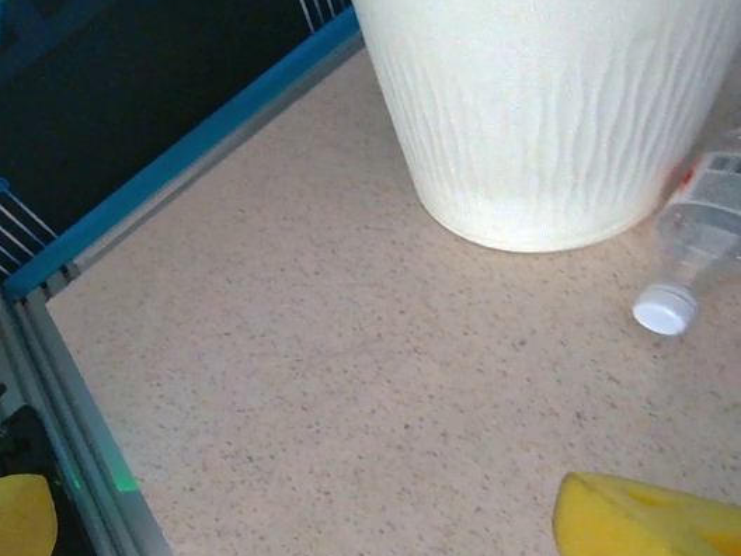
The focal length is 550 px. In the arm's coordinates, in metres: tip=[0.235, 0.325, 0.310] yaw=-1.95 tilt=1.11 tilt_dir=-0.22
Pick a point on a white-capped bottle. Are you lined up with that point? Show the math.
White-capped bottle: at (685, 271)
Going straight down, the gripper lands: below the image
Error right in the image ~ 0.179 m
Error up in the image ~ 0.191 m
Image right, in the arm's axes = (cos(yaw), sin(yaw)) = (cos(-1.95), sin(-1.95)) = (-0.370, -0.929)
Image up, in the arm's axes = (-sin(yaw), cos(yaw)) = (0.929, -0.370)
Move = error right * image right + error up * image up = 0.179 * (-0.370, -0.929) + 0.191 * (0.929, -0.370) = (0.111, -0.237) m
New position = tip + move = (0.235, 0.325) + (0.111, -0.237) = (0.346, 0.088) m
Distance to move = sqrt(0.111**2 + (-0.237)**2) = 0.262 m
Lined up (within 0.02 m)? 0.262 >= 0.02, so no
